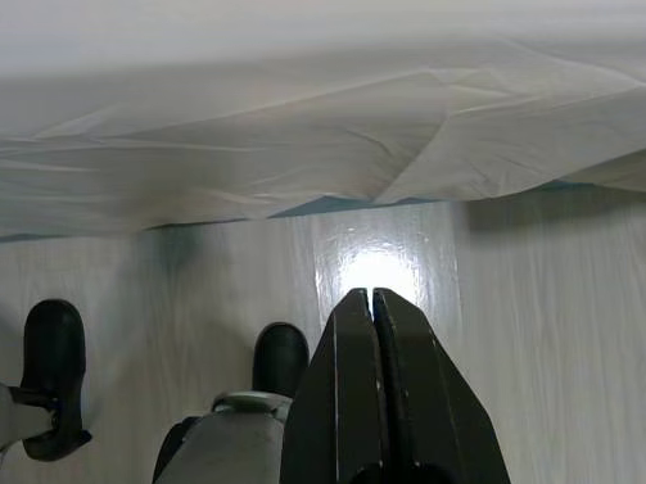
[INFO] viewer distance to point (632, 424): 0.700 metres
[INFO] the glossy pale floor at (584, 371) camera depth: 0.697 metres
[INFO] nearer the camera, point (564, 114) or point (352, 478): Point (352, 478)
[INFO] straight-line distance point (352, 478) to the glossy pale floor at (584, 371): 0.740 metres
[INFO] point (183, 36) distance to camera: 0.218 metres
